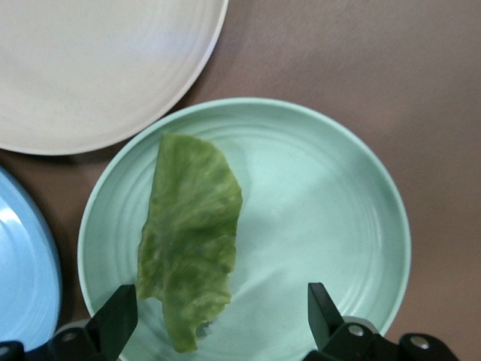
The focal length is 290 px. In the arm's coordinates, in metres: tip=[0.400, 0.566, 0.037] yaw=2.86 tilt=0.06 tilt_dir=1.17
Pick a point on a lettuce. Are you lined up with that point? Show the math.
Lettuce: pixel (189, 237)
Spot straight below the gripper: (224, 273)
Error right in the image ≈ -0.020 m
Error up in the image ≈ 0.025 m
Image right, in the arm's axes = (cos(yaw), sin(yaw)) = (cos(2.86), sin(2.86)) = (-0.961, 0.278)
Image up, in the arm's axes = (-sin(yaw), cos(yaw)) = (-0.278, -0.961)
Move = error right × image right + error up × image up = -0.020 × (-0.961, 0.278) + 0.025 × (-0.278, -0.961) = (0.012, -0.030) m
Target = tip + move = (0.400, 0.566) + (0.012, -0.030) = (0.412, 0.536) m
Distance to move = √(0.012² + (-0.030)²) = 0.032 m
Lined up (within 0.02 m)? 0.032 ≥ 0.02, so no
